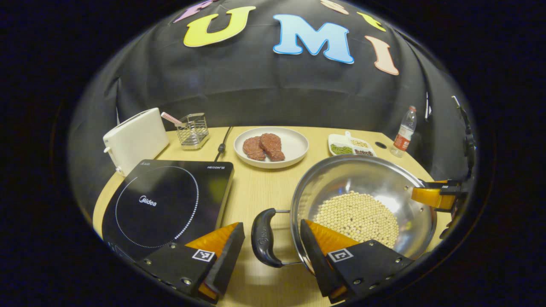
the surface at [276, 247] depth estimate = 16.3 centimeters
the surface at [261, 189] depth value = 27.1 centimeters
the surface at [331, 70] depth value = 42.8 centimeters
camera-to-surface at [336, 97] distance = 50.1 centimeters
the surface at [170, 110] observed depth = 48.2 centimeters
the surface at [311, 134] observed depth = 50.1 centimeters
